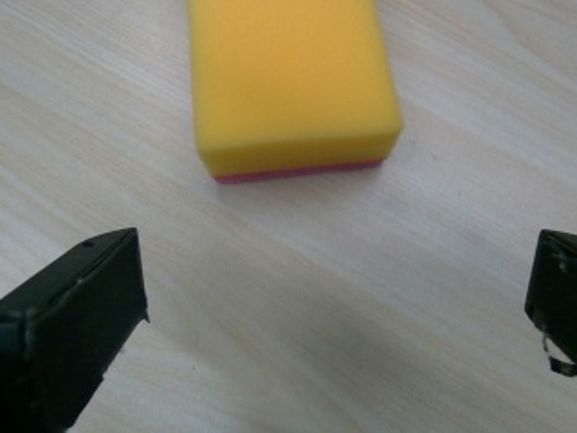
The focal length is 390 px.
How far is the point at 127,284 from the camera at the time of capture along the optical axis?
82mm

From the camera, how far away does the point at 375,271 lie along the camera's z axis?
14.9 centimetres

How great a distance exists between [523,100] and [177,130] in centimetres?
14.9

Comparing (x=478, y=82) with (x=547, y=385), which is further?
(x=478, y=82)

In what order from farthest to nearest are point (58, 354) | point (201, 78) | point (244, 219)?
point (244, 219), point (201, 78), point (58, 354)

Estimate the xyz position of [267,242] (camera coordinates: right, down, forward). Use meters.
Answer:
(-0.008, 0.010, 0.152)

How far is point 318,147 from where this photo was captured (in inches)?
5.28

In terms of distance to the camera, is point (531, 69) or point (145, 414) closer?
point (145, 414)

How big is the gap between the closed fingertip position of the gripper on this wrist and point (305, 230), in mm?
41

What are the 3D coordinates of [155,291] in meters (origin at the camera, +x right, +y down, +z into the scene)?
(-0.049, 0.028, 0.148)

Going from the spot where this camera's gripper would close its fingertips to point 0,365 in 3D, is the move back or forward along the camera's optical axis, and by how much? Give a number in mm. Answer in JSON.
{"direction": "back", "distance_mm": 55}

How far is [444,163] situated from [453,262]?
4.1 cm

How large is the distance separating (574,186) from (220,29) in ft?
0.50

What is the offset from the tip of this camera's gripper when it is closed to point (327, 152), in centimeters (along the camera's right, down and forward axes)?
(0.2, -2.9, 2.7)

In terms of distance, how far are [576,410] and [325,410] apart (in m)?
0.09

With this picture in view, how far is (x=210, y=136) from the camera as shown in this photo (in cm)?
12.7

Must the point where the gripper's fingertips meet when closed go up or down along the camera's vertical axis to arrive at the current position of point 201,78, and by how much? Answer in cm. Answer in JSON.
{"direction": "up", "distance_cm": 5.3}

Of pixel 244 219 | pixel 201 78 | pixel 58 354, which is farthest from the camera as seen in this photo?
pixel 244 219

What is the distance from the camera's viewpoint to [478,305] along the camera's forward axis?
0.14 m

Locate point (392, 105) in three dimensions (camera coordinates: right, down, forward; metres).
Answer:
(0.035, -0.037, 0.131)

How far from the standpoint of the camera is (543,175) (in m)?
0.16

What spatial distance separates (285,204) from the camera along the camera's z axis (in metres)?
0.16

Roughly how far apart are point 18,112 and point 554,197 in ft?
0.74

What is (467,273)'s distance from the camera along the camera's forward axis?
0.485 ft

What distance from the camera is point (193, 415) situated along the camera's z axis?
0.14 m

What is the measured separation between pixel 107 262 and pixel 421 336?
0.11 meters

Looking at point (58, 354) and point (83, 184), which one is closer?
point (58, 354)
